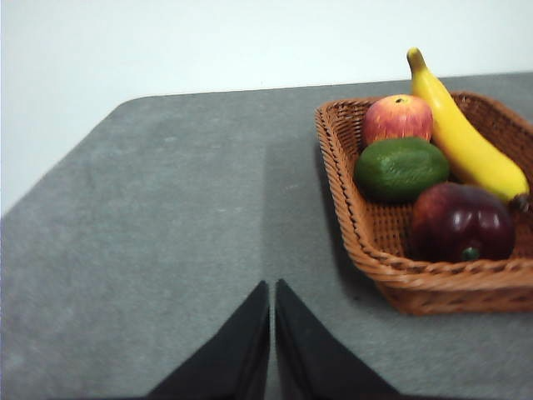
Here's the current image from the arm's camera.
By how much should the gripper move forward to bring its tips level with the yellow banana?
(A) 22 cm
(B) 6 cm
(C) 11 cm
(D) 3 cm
A
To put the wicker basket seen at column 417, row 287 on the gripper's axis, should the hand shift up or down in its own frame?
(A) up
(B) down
B
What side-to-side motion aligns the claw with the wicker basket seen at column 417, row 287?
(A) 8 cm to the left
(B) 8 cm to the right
B
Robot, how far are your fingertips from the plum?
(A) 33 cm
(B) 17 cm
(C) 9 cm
B
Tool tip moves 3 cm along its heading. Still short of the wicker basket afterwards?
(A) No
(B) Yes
B
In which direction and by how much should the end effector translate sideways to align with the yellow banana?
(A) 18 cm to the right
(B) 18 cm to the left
A
